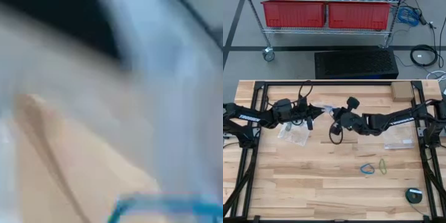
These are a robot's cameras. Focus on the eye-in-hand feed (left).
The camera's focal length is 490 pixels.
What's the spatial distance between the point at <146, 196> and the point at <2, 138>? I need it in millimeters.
96

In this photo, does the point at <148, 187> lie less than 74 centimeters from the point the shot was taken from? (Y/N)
Y.

